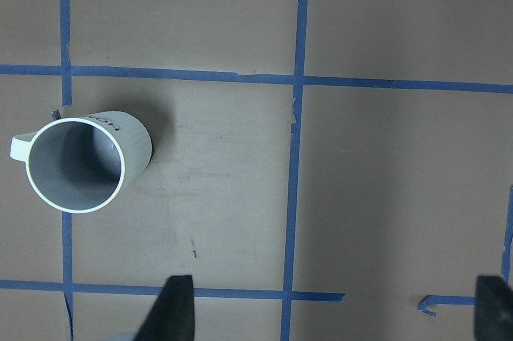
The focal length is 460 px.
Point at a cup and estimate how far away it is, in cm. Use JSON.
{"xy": [79, 159], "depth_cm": 47.8}
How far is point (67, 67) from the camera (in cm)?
47.8
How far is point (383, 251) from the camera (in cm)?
50.7
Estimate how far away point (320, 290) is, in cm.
51.2
